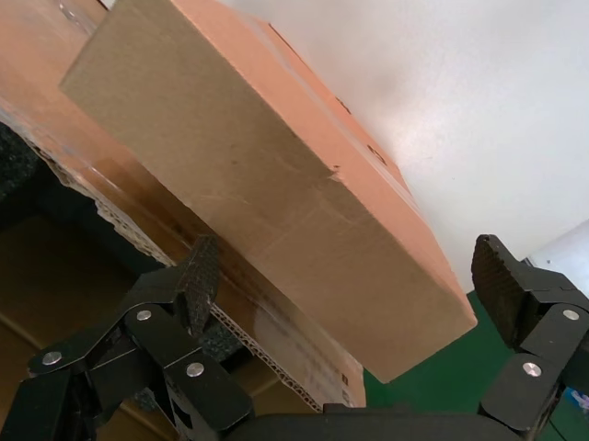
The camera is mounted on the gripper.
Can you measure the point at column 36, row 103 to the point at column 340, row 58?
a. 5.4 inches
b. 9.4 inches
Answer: b.
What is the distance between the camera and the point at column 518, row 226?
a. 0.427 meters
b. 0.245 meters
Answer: a.
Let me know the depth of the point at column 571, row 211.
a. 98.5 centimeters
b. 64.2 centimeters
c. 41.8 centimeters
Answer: c.
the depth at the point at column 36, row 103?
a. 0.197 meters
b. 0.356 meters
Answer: a.
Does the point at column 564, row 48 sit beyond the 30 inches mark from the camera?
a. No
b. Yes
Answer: a.
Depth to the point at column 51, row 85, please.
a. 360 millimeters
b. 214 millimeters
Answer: b.
